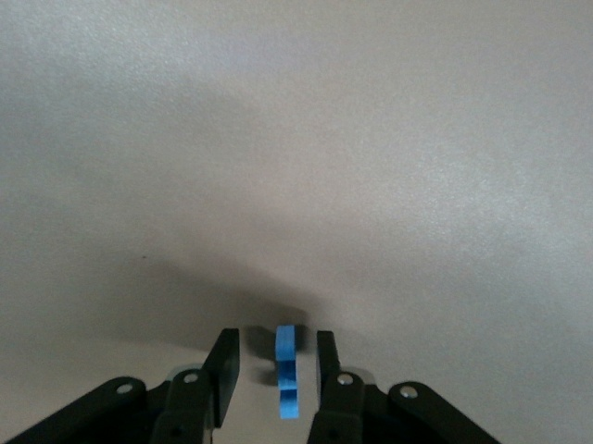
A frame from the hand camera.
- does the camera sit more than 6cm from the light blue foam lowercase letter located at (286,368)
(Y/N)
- Y
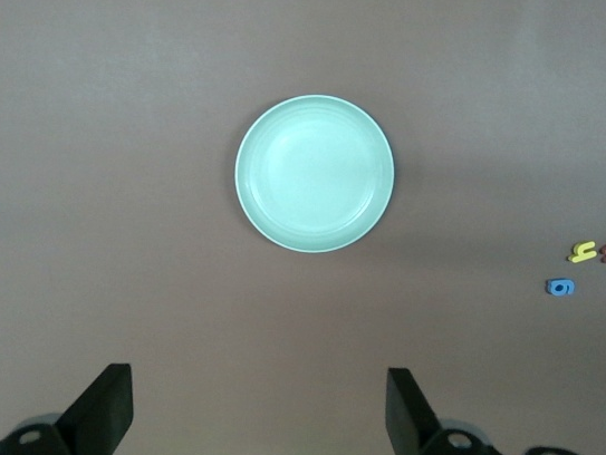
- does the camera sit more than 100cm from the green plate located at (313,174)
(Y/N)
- N
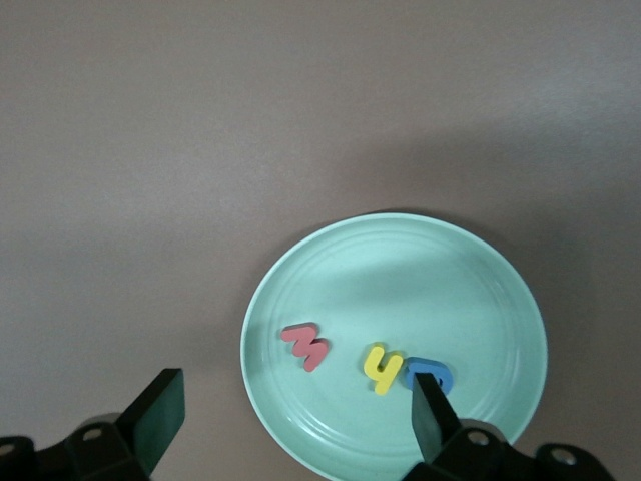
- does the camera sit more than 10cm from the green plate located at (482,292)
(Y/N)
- Y
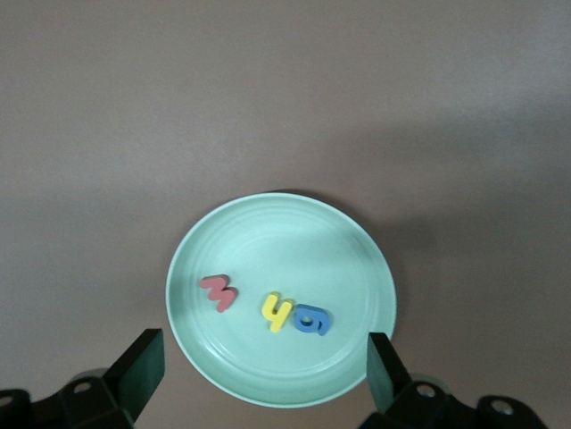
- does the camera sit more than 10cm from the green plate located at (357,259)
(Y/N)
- Y
